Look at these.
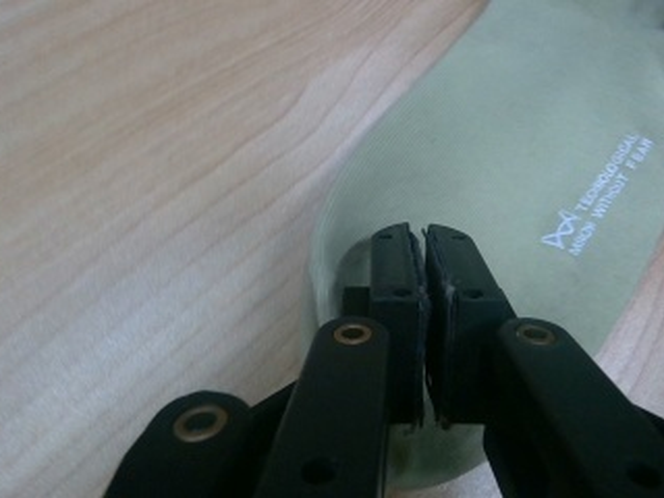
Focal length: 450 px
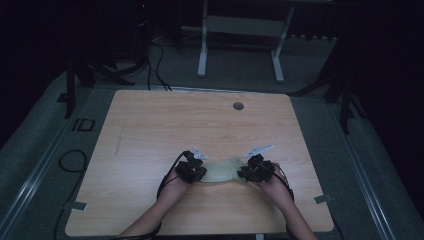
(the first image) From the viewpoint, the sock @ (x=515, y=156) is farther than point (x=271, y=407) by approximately 0.047 m.
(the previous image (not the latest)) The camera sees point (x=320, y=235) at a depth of 0.109 m.
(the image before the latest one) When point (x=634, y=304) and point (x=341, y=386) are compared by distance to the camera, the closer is point (x=341, y=386).
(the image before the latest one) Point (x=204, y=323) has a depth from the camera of 0.114 m.
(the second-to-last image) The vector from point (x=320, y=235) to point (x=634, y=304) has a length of 0.083 m.
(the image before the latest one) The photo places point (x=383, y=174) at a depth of 0.111 m.
